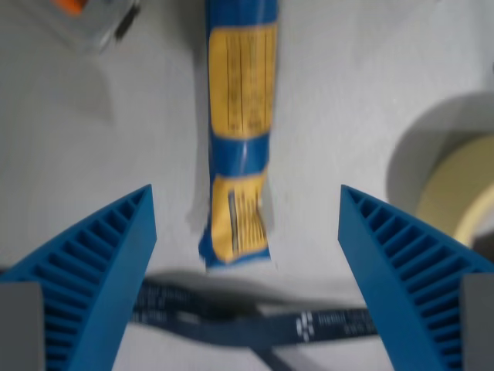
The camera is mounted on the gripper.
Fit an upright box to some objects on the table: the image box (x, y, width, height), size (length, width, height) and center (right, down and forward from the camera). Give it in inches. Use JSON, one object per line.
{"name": "black strap", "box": [132, 282, 245, 68], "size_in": [5.8, 1.1, 0.8], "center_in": [0.1, 3.3, 11.6]}

